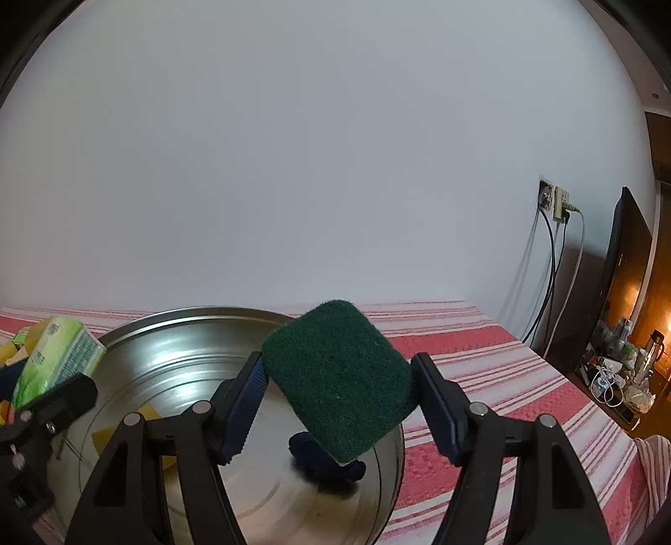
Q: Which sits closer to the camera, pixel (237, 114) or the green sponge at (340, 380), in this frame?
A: the green sponge at (340, 380)
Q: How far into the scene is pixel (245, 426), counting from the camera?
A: approx. 3.2 inches
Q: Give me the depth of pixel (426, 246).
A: approx. 17.4 inches
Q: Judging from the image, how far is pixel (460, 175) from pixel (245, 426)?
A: approx. 19.0 inches
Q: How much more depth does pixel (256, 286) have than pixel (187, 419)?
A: approx. 13.1 inches
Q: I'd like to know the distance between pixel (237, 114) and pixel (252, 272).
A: approx. 9.4 inches
